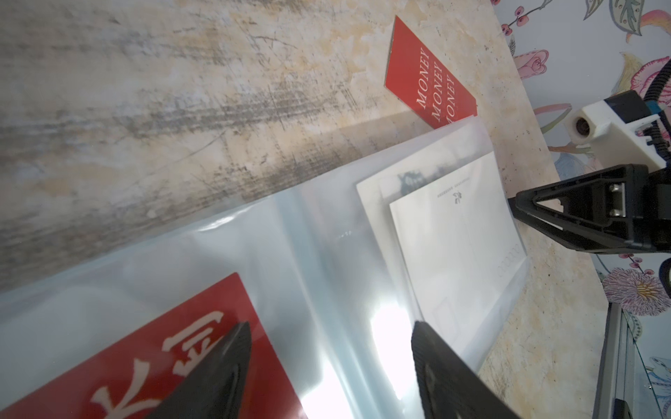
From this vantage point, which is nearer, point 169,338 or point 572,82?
point 169,338

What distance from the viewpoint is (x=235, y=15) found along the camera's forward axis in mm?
136

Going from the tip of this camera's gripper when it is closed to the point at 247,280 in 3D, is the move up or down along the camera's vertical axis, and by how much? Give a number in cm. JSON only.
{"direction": "up", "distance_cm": 2.0}

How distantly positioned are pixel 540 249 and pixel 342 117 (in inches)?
12.63

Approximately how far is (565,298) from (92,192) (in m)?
0.482

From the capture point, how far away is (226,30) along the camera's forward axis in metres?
0.131

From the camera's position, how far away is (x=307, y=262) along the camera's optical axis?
0.116 metres

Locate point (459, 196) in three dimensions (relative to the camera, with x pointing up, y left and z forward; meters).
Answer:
(0.005, -0.088, 0.163)

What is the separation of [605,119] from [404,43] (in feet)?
0.673

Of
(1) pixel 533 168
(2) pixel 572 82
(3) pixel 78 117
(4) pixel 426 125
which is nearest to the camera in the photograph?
(3) pixel 78 117

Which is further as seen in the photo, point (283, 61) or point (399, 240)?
point (283, 61)

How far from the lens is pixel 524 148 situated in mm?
356

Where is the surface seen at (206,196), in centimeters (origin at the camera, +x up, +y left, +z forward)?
(0.3, 5.7, 10.7)

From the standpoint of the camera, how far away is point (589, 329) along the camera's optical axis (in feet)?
1.125

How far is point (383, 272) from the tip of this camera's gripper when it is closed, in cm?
4.3

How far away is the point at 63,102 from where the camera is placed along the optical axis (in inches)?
3.47

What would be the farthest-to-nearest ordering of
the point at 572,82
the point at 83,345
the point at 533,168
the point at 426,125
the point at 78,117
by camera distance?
the point at 572,82 → the point at 533,168 → the point at 426,125 → the point at 78,117 → the point at 83,345

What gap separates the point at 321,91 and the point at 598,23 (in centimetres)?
55.0

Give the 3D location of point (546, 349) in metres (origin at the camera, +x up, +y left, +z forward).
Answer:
(-0.148, -0.232, 0.255)

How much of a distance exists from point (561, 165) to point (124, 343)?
0.672 m

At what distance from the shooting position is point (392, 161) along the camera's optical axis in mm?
140

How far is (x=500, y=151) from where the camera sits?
30.2 cm

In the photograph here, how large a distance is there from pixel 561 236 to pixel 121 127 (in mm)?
369

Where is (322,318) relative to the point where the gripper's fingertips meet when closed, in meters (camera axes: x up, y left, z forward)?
(-0.002, 0.005, 0.020)

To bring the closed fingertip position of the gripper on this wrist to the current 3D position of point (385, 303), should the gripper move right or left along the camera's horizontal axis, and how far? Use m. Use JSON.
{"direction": "right", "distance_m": 0.028}

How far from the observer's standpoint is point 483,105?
30.6cm

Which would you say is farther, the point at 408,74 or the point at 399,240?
the point at 408,74
